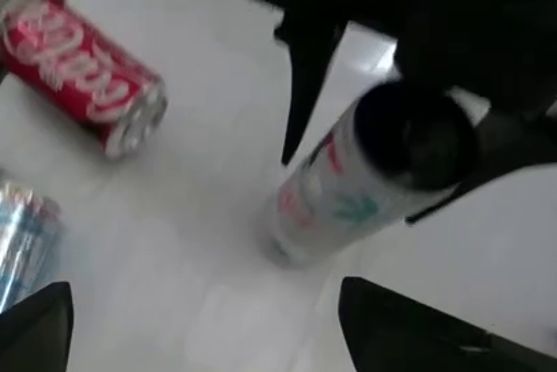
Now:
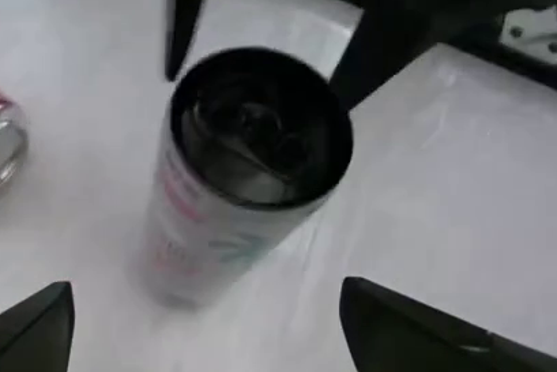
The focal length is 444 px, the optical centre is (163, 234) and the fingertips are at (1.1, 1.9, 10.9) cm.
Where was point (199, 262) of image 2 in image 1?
[316, 216]
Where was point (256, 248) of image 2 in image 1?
[368, 216]
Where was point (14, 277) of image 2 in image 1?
[152, 222]
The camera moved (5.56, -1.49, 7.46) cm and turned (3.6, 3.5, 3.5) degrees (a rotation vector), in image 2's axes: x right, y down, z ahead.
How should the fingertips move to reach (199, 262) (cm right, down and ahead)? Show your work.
Same point in image 1: (316, 216)
Lens distortion: small
Without the rotation = (316, 216) rotated by (-3.6, -3.5, -3.5) degrees = (286, 236)
Disparity in x = 286 - 199 = 87 px
Pixels from centre = 286 - 163 = 123 px
Depth = (focal length * move right - pixels from centre * move ahead) / disparity = (444 * 5.56 - 123 * 7.46) / 87 = (2468.64 - 917.58) / 87 = 1551.06 / 87 = 17.8 cm
Right of the camera = (x - centre x) * depth / focal length = (199 - 163) * 17.8 / 444 = 1.4 cm
Down from the camera = (y - centre y) * depth / focal length = (262 - 234) * 17.8 / 444 = 1.1 cm
From the fingertips = (right, down, depth) - fingertips = (1.4, 1.1, 17.8) - (1.1, 1.9, 10.9) = (0.3, -0.8, 6.9) cm
Would the fingertips close on that exact spot? no
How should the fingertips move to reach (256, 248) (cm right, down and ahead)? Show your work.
Same point in image 1: (368, 216)
Lens distortion: small
Without the rotation = (368, 216) rotated by (-3.6, -3.5, -3.5) degrees = (335, 233)
Disparity in x = 335 - 256 = 79 px
Pixels from centre = 335 - 163 = 172 px
Depth = (focal length * move right - pixels from centre * move ahead) / disparity = (444 * 5.56 - 172 * 7.46) / 79 = (2468.64 - 1283.12) / 79 = 1185.52 / 79 = 15.0 cm
Right of the camera = (x - centre x) * depth / focal length = (256 - 163) * 15.0 / 444 = 3.1 cm
Down from the camera = (y - centre y) * depth / focal length = (248 - 234) * 15.0 / 444 = 0.5 cm
From the fingertips = (right, down, depth) - fingertips = (3.1, 0.5, 15.0) - (1.1, 1.9, 10.9) = (2.0, -1.4, 4.1) cm
Would the fingertips close on that exact spot? no
